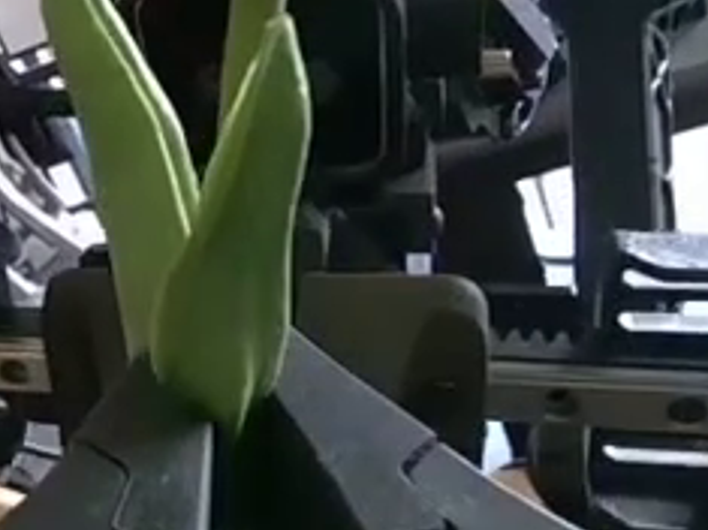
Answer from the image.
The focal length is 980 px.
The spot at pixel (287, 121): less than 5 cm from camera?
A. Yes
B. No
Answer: B
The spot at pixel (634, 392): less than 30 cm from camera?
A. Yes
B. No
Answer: A
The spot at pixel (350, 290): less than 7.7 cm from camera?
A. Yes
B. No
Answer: B
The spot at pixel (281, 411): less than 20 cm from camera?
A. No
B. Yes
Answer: B
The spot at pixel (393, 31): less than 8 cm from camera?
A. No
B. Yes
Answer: A
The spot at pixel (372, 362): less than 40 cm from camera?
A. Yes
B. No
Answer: A
